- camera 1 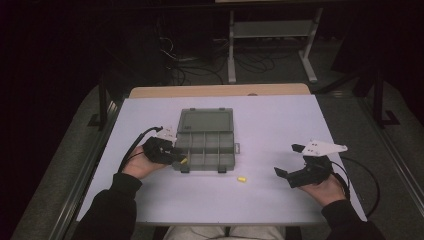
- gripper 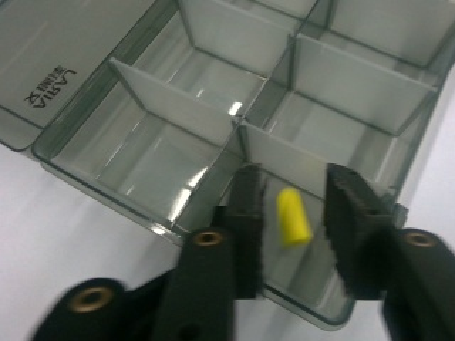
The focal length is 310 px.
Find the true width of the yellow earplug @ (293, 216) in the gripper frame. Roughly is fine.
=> The estimated width of the yellow earplug @ (293, 216) in the gripper frame is 13 mm.
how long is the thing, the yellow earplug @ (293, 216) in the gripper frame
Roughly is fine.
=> The true length of the yellow earplug @ (293, 216) in the gripper frame, not its pixel size, is 27 mm.
